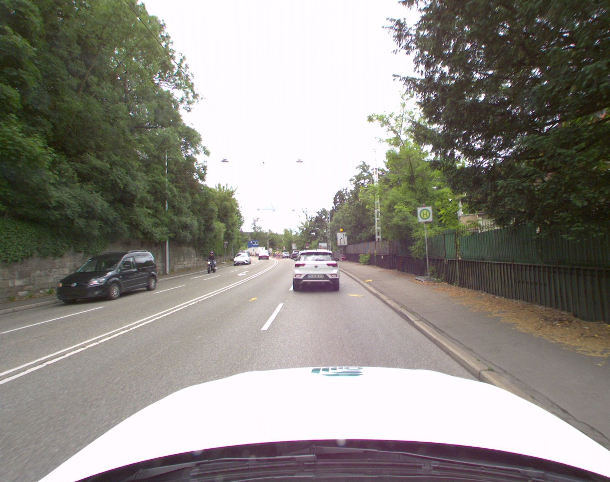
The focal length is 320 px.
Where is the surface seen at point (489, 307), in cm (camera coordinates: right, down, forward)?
(406, 144, 656)

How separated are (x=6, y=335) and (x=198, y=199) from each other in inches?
924

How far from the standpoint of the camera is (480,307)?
263 inches

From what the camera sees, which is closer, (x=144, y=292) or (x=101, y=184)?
(x=144, y=292)

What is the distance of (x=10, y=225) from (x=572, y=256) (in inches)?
684

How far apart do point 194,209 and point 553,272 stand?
27786mm

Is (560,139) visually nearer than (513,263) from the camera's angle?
Yes

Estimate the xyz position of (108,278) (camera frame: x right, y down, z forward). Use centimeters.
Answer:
(-733, 143, 1268)

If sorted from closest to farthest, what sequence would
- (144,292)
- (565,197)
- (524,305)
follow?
1. (565,197)
2. (524,305)
3. (144,292)

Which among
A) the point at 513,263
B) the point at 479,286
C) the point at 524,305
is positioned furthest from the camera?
the point at 479,286

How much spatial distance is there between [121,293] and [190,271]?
49.1 ft

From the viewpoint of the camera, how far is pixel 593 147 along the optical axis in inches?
141

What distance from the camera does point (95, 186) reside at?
16.4m

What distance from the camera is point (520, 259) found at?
691 centimetres

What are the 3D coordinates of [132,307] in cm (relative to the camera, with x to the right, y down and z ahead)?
(-508, 196, 993)

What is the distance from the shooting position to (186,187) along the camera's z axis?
88.7ft

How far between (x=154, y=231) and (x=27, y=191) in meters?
6.94

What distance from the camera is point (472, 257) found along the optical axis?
30.4 feet

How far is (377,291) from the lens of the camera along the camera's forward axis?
10.5 m

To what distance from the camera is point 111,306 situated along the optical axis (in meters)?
10.4

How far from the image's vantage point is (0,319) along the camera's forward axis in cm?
973

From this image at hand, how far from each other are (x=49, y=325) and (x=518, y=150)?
33.6 feet

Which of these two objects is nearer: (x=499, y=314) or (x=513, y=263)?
(x=499, y=314)
